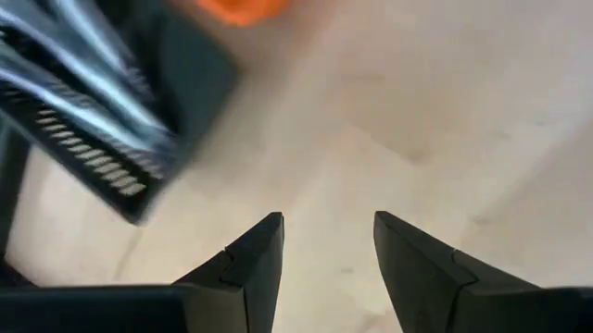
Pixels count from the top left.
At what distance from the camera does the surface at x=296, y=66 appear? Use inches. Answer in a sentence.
Measured from the camera, the surface at x=296, y=66 is 7 inches away.

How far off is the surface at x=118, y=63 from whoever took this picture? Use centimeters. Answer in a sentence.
The surface at x=118, y=63 is at a depth of 19 centimeters.

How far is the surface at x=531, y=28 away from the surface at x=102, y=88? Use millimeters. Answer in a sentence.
As the crow flies, the surface at x=531, y=28 to the surface at x=102, y=88 is 248 millimeters.

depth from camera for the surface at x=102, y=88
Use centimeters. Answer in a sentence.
In this image, the depth of the surface at x=102, y=88 is roughly 20 centimeters.

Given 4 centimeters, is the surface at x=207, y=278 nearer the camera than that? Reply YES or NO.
NO.

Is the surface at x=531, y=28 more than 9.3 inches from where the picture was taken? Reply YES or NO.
NO.

